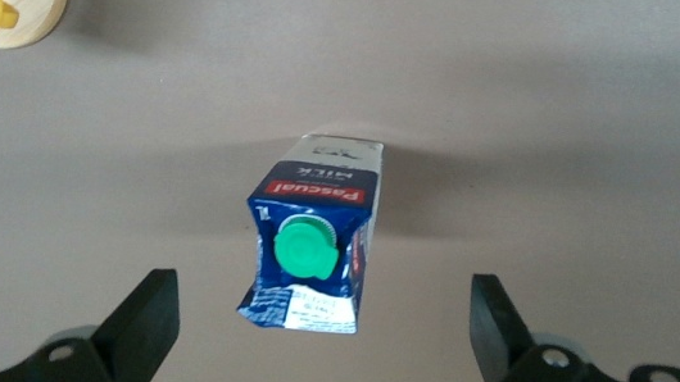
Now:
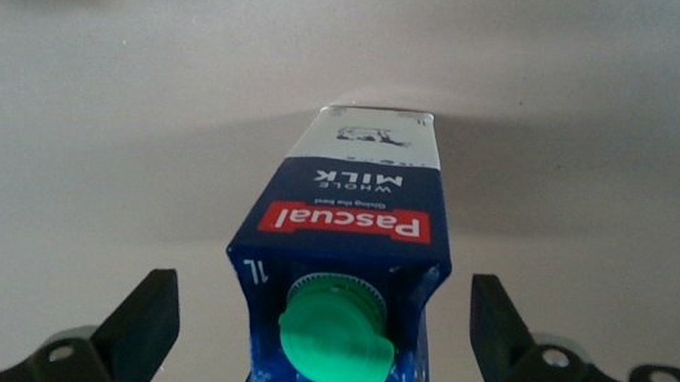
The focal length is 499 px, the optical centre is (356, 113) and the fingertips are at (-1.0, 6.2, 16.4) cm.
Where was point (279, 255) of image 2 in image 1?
[276, 205]
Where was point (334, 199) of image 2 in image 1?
[309, 181]
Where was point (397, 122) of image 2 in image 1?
[355, 146]
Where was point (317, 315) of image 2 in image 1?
[296, 236]
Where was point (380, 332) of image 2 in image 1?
[331, 245]
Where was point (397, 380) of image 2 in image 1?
[339, 273]
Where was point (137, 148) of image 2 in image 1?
[159, 158]
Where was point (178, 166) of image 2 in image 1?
[190, 173]
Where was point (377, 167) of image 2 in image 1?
[337, 168]
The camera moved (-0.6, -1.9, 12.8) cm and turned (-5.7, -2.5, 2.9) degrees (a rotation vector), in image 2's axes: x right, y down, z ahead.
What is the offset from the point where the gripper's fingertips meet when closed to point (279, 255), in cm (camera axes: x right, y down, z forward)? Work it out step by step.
Same point in image 1: (276, 205)
Lens distortion: small
Without the rotation = (276, 205) rotated by (5.7, 2.5, -2.9) degrees = (303, 157)
Parallax in y = 157 - 255 = -98 px
Pixels from centre = 157 - 113 = 44 px
Depth = (focal length · move down - pixels from centre · move ahead) / parallax = (499 · (-1.9) - 44 · 12.8) / (-98) = (-948.1 - 563.2) / (-98) = -1511.3 / (-98) = 15.4 cm
Right of the camera = (x - centre x) · depth / focal length = (279 - 356) · 15.4 / 499 = -2.4 cm
Down from the camera = (y - centre y) · depth / focal length = (255 - 113) · 15.4 / 499 = 4.4 cm
Offset = (right, down, depth) - fingertips = (-2.4, 4.4, 15.4) - (-1.0, 6.2, 16.4) = (-1.4, -1.8, -1.0) cm
Between the fingers? no
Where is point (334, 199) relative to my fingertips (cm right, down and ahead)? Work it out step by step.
Same point in image 1: (309, 181)
Lens distortion: small
Without the rotation = (309, 181) rotated by (5.7, 2.5, -2.9) degrees = (333, 133)
Parallax in y = 133 - 199 = -66 px
Pixels from centre = 133 - 113 = 20 px
Depth = (focal length · move down - pixels from centre · move ahead) / parallax = (499 · (-1.9) - 20 · 12.8) / (-66) = (-948.1 - 256) / (-66) = -1204.1 / (-66) = 18.2 cm
Right of the camera = (x - centre x) · depth / focal length = (334 - 356) · 18.2 / 499 = -0.8 cm
Down from the camera = (y - centre y) · depth / focal length = (199 - 113) · 18.2 / 499 = 3.1 cm
Offset = (right, down, depth) - fingertips = (-0.8, 3.1, 18.2) - (-1.0, 6.2, 16.4) = (0.2, -3.1, 1.8) cm
Between the fingers? no
